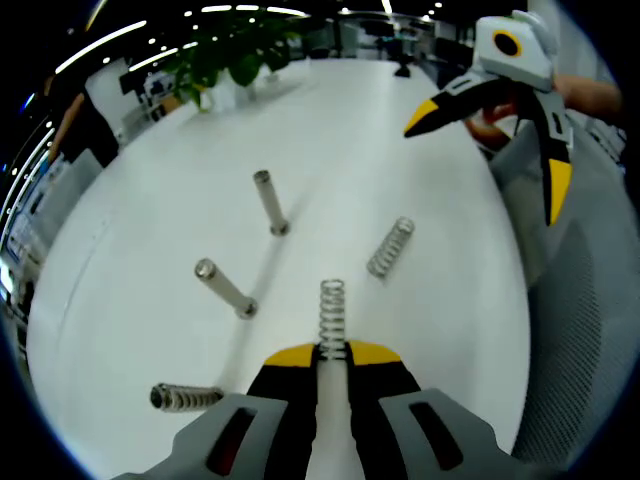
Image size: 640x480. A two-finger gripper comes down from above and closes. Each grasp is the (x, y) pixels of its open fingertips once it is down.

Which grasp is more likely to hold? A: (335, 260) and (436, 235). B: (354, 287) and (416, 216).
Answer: B

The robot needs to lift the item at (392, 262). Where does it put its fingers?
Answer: [[371, 236], [414, 260]]

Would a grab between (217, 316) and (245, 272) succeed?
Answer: Yes

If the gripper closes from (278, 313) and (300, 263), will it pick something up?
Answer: No

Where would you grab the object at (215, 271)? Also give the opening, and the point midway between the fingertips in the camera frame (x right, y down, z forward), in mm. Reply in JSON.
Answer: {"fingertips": [[220, 311], [240, 276]], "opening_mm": 25, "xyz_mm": [-57, 29, 115]}

